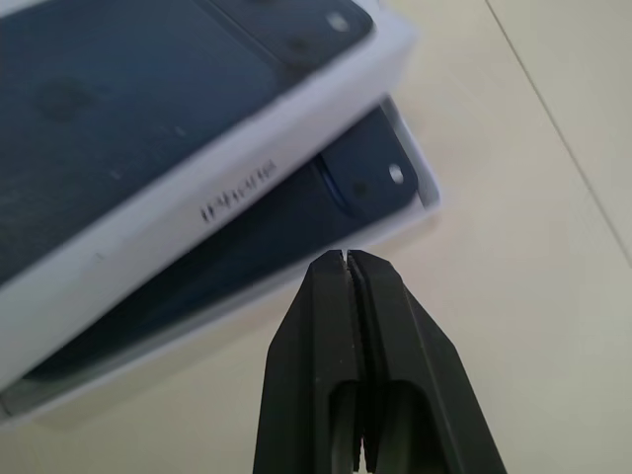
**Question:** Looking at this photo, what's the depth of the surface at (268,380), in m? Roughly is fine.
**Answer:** Depth: 0.06m.

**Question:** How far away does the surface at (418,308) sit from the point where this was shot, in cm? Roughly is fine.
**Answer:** About 7cm from the camera.

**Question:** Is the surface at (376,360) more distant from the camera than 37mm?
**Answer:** yep

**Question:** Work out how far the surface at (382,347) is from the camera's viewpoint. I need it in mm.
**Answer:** Approximately 62mm.

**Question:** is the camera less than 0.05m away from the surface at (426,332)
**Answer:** nope

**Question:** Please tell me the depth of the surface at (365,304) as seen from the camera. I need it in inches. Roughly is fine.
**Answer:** 3in from the camera.

